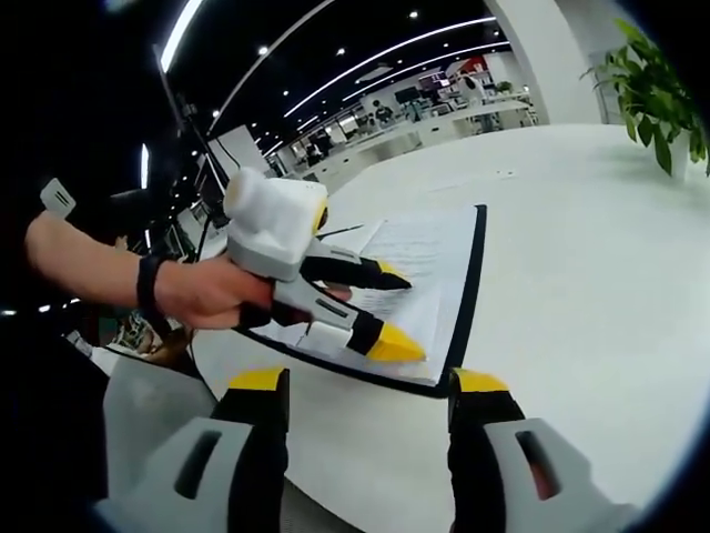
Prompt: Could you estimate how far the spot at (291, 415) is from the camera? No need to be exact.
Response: 21 cm

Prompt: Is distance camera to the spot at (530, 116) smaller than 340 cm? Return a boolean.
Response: true

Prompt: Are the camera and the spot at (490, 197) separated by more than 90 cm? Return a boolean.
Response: false

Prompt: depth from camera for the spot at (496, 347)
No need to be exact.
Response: 17 cm

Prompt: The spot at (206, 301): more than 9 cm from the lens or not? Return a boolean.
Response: true

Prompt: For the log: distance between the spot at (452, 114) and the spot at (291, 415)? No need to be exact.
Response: 299 cm

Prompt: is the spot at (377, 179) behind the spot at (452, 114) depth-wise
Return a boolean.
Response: false

